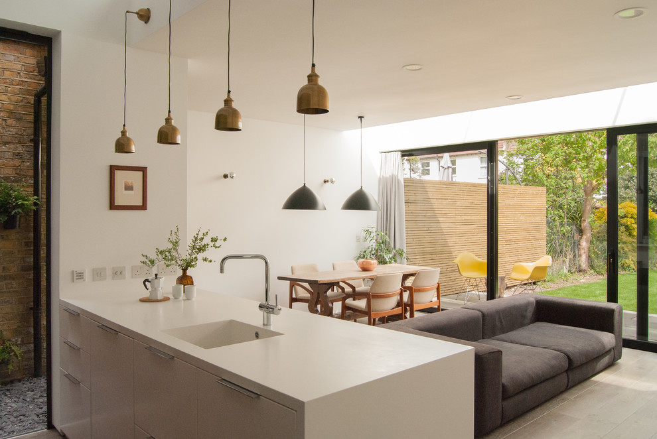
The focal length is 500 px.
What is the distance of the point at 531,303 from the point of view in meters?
5.19

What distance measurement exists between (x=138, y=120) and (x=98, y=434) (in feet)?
6.94

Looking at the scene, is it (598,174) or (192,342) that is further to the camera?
(598,174)

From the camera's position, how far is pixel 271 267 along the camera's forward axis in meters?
6.74

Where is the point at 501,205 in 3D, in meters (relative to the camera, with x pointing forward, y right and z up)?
(6.87, 2.38, 0.20)

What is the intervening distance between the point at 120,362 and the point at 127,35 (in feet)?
7.65

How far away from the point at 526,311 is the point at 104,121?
4247 mm

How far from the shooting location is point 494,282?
22.3 feet

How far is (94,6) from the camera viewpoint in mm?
3441

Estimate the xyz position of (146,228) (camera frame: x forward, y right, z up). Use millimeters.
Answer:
(3701, -1343, -66)

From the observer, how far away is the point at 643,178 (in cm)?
538

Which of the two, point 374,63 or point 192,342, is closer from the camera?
point 192,342

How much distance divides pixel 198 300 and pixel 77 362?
807 millimetres

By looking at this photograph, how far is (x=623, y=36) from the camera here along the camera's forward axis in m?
3.40

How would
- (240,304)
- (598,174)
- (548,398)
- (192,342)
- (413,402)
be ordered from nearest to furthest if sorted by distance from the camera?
(413,402)
(192,342)
(240,304)
(548,398)
(598,174)

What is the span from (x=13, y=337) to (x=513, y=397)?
3.44 m

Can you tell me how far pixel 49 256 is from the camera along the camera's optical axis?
11.4 ft

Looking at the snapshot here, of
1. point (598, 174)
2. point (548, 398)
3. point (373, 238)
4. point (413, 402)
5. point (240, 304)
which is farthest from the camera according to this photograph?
point (373, 238)

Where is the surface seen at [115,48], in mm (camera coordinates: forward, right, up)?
(3572, -1519, 1221)

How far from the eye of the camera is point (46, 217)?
11.4 ft

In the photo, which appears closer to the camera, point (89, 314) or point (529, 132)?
point (89, 314)

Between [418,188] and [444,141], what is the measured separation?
980 mm

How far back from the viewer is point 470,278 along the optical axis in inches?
286
